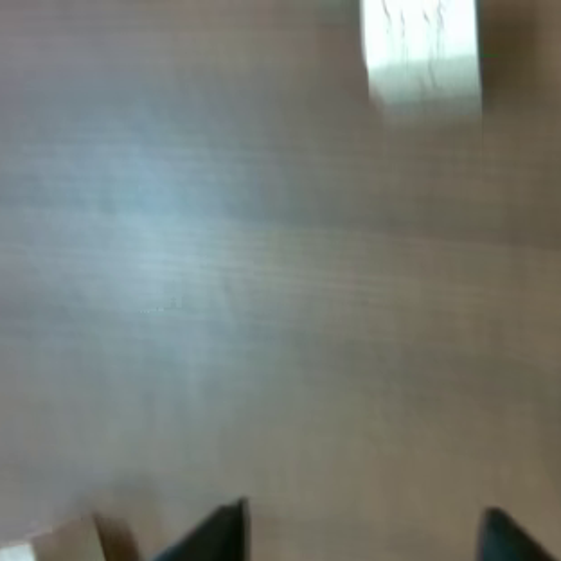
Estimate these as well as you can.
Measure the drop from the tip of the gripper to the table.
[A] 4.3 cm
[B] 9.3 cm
B
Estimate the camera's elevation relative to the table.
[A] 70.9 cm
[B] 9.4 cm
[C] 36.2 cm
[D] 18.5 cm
D
